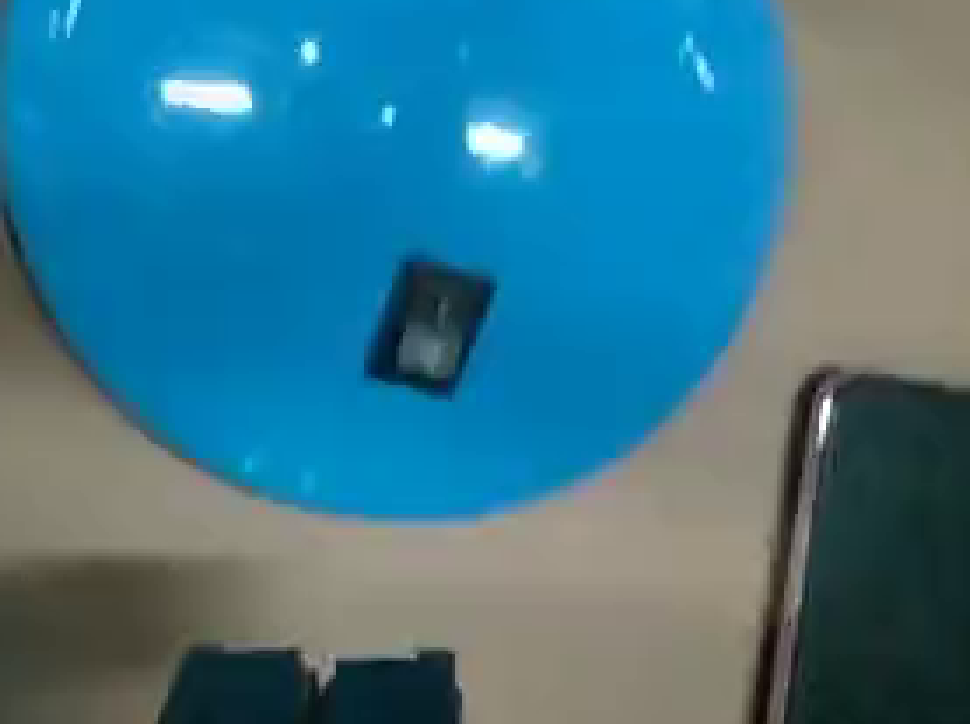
dist the black phone near [936, 606] to the small dark switch near [421, 320] in cm? Roughly is fine.
Around 13 centimetres.

Please check if the small dark switch's width goes beyond 2.9 centimetres.
No.

How far from the camera would you say the black phone is in cm? Roughly is fine.
Around 26 centimetres.

